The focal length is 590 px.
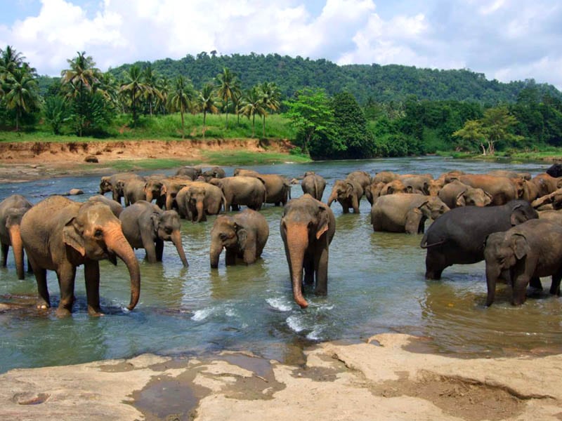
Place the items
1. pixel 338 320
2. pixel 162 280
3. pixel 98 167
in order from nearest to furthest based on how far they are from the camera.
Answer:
pixel 338 320
pixel 162 280
pixel 98 167

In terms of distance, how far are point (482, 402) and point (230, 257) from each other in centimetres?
765

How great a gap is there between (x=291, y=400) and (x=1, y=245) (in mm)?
9094

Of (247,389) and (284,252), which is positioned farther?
(284,252)

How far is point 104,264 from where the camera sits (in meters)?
13.2

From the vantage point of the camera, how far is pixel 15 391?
214 inches

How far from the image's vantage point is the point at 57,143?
179 ft

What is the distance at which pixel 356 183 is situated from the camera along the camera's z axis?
22297 mm

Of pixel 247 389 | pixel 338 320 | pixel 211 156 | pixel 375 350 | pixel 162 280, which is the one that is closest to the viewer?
pixel 247 389

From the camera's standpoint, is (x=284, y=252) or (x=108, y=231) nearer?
(x=108, y=231)

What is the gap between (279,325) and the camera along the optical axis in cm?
839

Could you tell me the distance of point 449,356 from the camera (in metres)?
6.88

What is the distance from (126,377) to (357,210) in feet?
53.6

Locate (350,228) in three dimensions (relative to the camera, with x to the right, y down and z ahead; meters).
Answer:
(2.16, 0.55, 18.25)

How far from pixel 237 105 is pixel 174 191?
6001 centimetres

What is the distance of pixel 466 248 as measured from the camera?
1027cm

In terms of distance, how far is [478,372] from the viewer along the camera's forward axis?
5836 millimetres

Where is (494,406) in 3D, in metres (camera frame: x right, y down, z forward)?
(1.88, 1.73, 5.21)

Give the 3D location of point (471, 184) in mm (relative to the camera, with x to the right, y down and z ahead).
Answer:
(6611, -889, 20484)

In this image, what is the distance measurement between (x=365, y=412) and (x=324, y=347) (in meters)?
2.33

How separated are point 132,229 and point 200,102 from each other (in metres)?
62.2

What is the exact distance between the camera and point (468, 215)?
1050 cm

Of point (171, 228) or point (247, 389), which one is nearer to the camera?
point (247, 389)
